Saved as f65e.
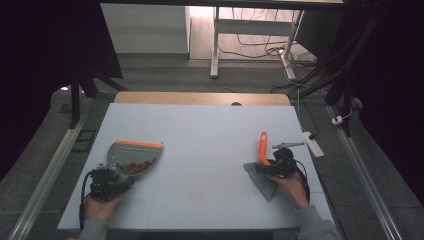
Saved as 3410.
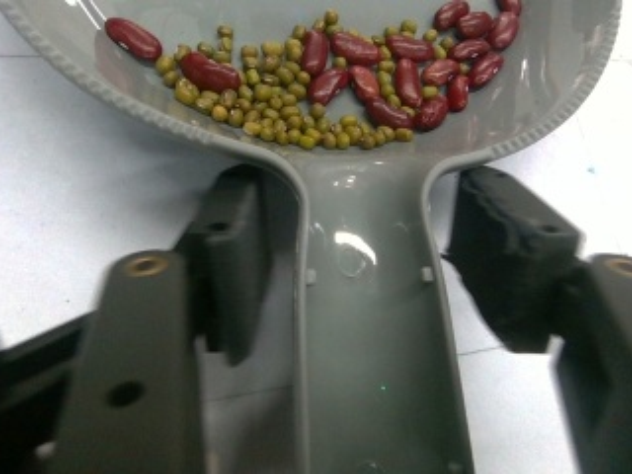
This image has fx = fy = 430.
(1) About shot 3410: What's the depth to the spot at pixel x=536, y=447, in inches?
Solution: ~4.2 inches
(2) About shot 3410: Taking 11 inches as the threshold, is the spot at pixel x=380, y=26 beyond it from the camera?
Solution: No
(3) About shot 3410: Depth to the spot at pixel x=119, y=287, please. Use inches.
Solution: ~2.4 inches
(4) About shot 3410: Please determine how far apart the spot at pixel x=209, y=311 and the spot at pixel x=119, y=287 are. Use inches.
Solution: ~0.6 inches
